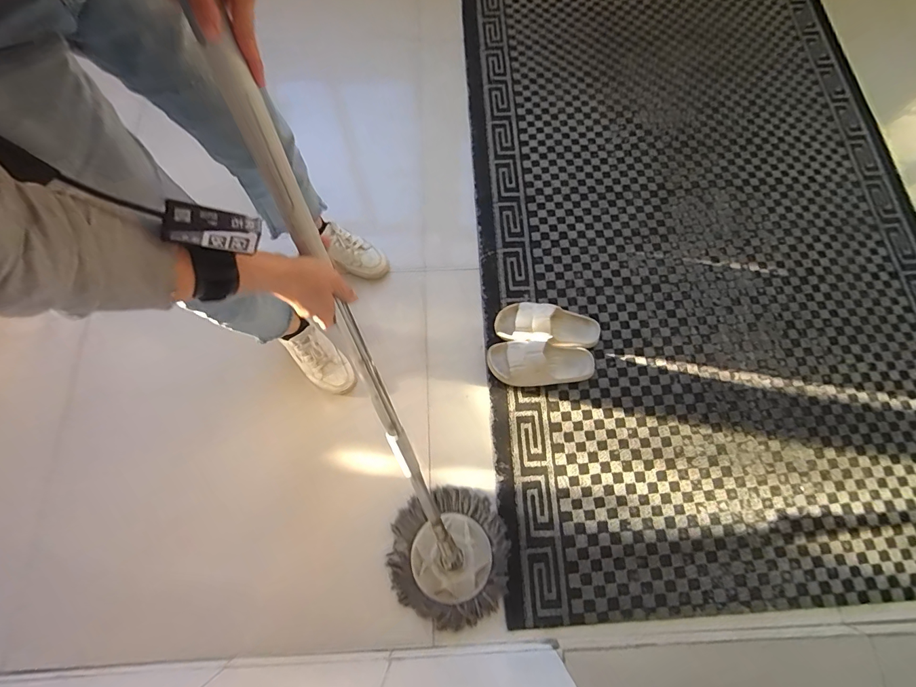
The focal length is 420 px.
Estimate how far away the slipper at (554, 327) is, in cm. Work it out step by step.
Edges: (494, 319), (600, 329)
Real size across the view ≈ 24.5 cm
Apparent size = sqrt((600 - 494)^2 + (329 - 319)^2) = 106 px
Distance = focal length * real size / apparent size = 420 * 24.5 / 106 = 97.1 cm
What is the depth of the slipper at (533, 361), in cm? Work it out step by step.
Edges: (487, 364), (595, 364)
Real size across the view ≈ 24.1 cm
Apparent size = 595 - 487 = 108 px
Distance = focal length * real size / apparent size = 420 * 24.1 / 108 = 93.7 cm
